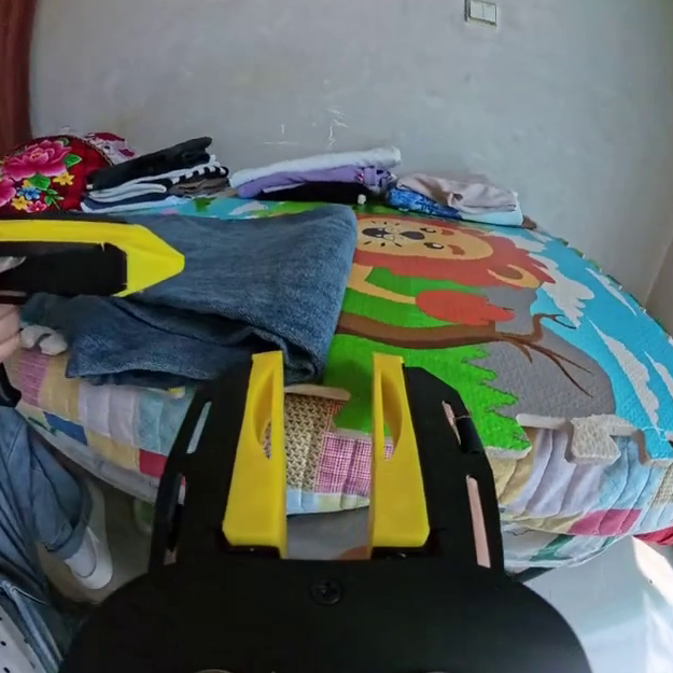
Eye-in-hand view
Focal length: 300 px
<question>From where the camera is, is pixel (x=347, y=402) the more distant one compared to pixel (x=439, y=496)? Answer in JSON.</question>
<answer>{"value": true}</answer>
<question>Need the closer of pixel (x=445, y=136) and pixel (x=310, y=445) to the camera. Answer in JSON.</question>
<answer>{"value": "pixel (x=310, y=445)"}</answer>
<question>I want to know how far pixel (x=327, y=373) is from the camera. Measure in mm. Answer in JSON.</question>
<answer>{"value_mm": 214}</answer>
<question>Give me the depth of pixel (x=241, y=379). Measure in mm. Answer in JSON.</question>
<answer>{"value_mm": 97}</answer>
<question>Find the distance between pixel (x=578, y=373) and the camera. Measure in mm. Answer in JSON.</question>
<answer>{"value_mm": 218}</answer>
